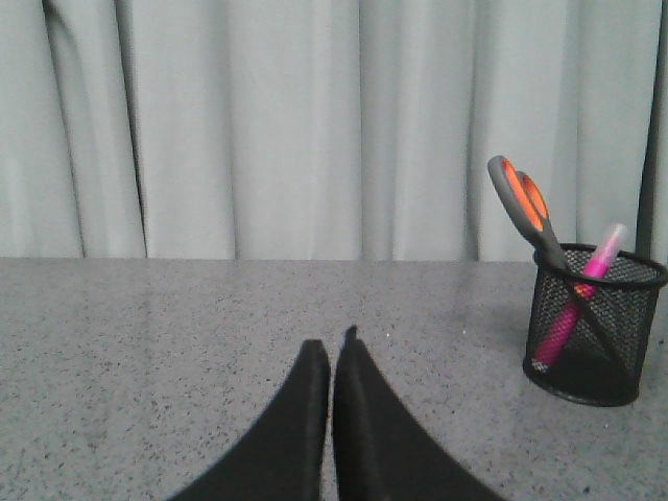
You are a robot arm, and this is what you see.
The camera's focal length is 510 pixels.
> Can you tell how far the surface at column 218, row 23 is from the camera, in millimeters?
About 584 mm.
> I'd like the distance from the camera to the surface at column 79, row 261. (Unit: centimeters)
Roughly 61 cm from the viewpoint.
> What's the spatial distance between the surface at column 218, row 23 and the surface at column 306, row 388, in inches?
23 in
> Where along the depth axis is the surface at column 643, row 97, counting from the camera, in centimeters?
Around 66 cm.
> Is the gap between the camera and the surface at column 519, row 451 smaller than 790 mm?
yep
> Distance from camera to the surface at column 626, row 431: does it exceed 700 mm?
nope
